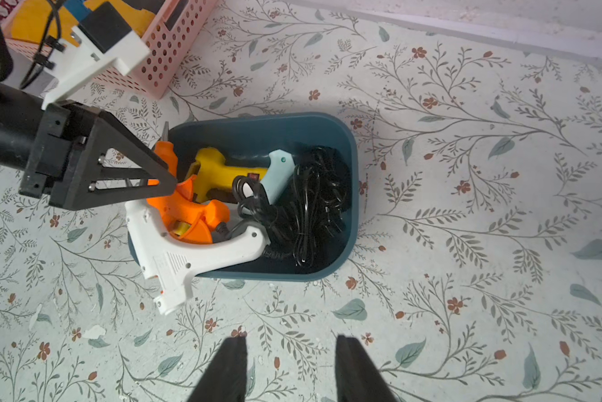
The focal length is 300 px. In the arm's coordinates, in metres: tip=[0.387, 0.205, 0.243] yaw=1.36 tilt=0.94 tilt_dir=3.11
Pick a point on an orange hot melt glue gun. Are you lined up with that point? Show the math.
Orange hot melt glue gun: at (189, 218)
Going straight down, the gripper lands at: (347, 347)
Error right in the image ≈ -0.148 m
Error up in the image ≈ 0.112 m
Image right, in the arm's axes = (cos(yaw), sin(yaw)) = (cos(1.36), sin(1.36)) = (0.209, 0.978)
Image up, in the arm's axes = (-sin(yaw), cos(yaw)) = (-0.978, 0.209)
Move = error right × image right + error up × image up = -0.148 × (0.209, 0.978) + 0.112 × (-0.978, 0.209) = (-0.140, -0.121) m
Target = tip + move = (0.387, 0.205) + (-0.140, -0.121) = (0.247, 0.084) m
Distance to move = √((-0.140)² + (-0.121)²) = 0.185 m
Lined up (within 0.02 m)? 0.185 ≥ 0.02, so no
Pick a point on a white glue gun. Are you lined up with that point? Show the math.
White glue gun: at (171, 259)
Going straight down, the gripper lands at: (347, 347)
Error right in the image ≈ -0.144 m
Error up in the image ≈ 0.065 m
Image right, in the arm's axes = (cos(yaw), sin(yaw)) = (cos(1.36), sin(1.36)) = (0.209, 0.978)
Image up, in the arm's axes = (-sin(yaw), cos(yaw)) = (-0.978, 0.209)
Move = error right × image right + error up × image up = -0.144 × (0.209, 0.978) + 0.065 × (-0.978, 0.209) = (-0.094, -0.127) m
Target = tip + move = (0.387, 0.205) + (-0.094, -0.127) = (0.293, 0.078) m
Distance to move = √((-0.094)² + (-0.127)²) = 0.158 m
Lined up (within 0.02 m)? 0.158 ≥ 0.02, so no
